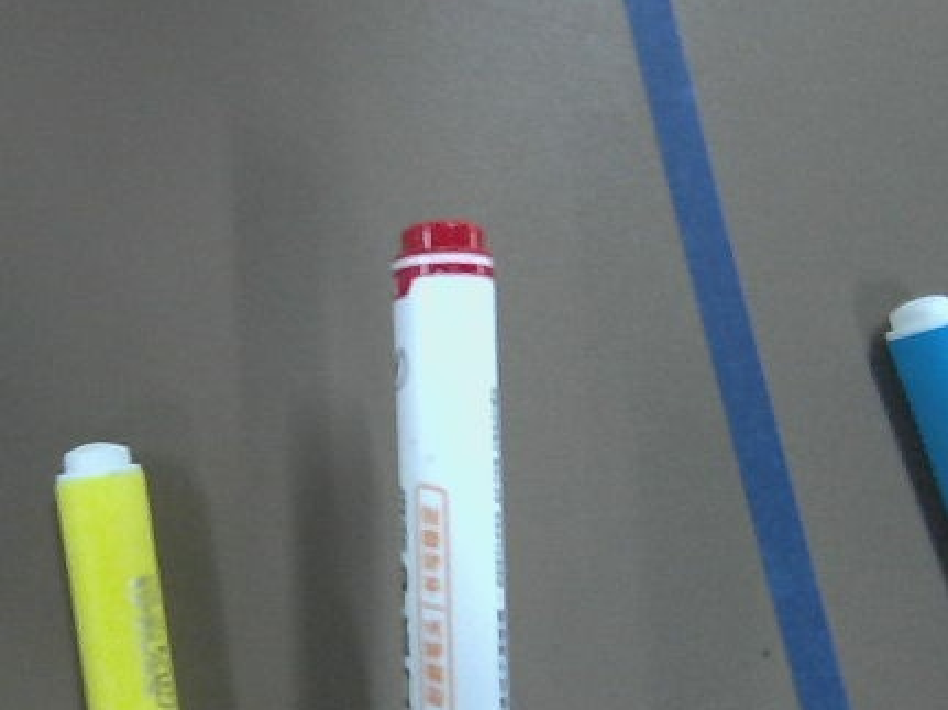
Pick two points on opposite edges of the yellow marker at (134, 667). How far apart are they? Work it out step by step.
Real size ≈ 1.6 cm
Edge pixels: (82, 675), (172, 662)
Size in the image = √((172 - 82)² + (675 - 662)²) = 91 px
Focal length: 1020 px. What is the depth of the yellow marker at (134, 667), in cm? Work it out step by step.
Distance = focal length × real size / size in the image = 1020 × 1.6 / 91 = 17.9 cm
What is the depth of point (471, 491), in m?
0.134
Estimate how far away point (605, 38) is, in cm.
21.5
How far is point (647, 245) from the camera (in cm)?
21.0
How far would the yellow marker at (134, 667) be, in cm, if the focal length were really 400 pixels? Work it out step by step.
Distance = focal length × real size / size in the image = 400 × 1.6 / 91 = 7.0 cm
